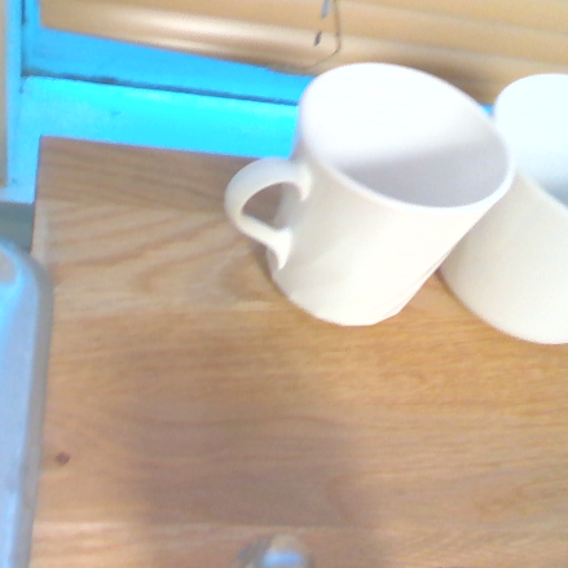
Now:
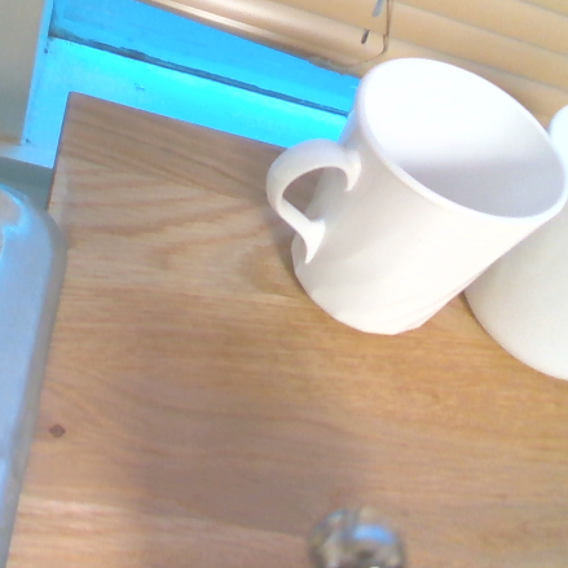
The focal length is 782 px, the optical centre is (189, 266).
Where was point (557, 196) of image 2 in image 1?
[501, 178]
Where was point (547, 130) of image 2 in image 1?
[491, 111]
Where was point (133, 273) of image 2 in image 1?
[119, 300]
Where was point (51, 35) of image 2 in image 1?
[24, 75]
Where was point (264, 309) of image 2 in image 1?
[247, 317]
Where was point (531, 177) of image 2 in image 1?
[479, 159]
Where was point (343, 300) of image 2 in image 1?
[319, 300]
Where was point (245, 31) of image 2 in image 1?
[201, 50]
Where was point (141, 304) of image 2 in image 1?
[129, 329]
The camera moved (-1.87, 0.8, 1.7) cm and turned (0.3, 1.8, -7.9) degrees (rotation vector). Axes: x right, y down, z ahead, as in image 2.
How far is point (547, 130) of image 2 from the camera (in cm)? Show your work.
Same point in image 1: (491, 111)
Lens distortion: small
Without the rotation = (491, 111) rotated by (-0.3, -1.8, 7.9) degrees = (481, 158)
Shift in x = 481 - 547 = -66 px
Pixels from centre = 481 - 189 = 292 px
Depth = (focal length * move right - pixels from centre * move ahead) / shift = (782 * (-1.87) - 292 * 1.7) / (-66) = (-1462.34 - 496.4) / (-66) = -1958.74 / (-66) = 29.7 cm
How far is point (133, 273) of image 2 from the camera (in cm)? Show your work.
Same point in image 1: (119, 300)
Lens distortion: small
Without the rotation = (119, 300) rotated by (-0.3, -1.8, 7.9) degrees = (90, 293)
Shift in x = 90 - 133 = -43 px
Pixels from centre = 90 - 189 = -99 px
Depth = (focal length * move right - pixels from centre * move ahead) / shift = (782 * (-1.87) - (-99) * 1.7) / (-43) = (-1462.34 - (-168.3)) / (-43) = -1294.04 / (-43) = 30.1 cm
